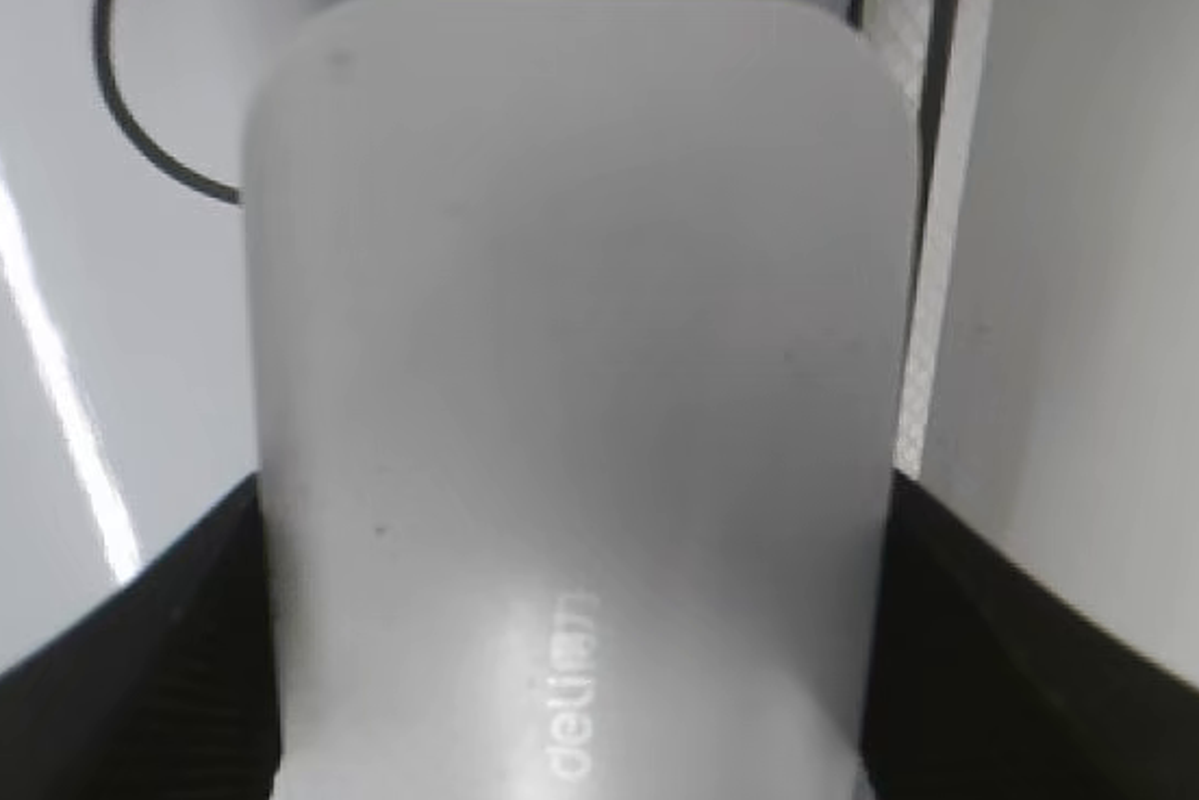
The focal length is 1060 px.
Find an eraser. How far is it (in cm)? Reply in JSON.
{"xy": [576, 379], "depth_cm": 9.9}
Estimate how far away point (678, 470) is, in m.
0.101
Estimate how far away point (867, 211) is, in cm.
9.7
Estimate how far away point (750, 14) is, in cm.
9.3
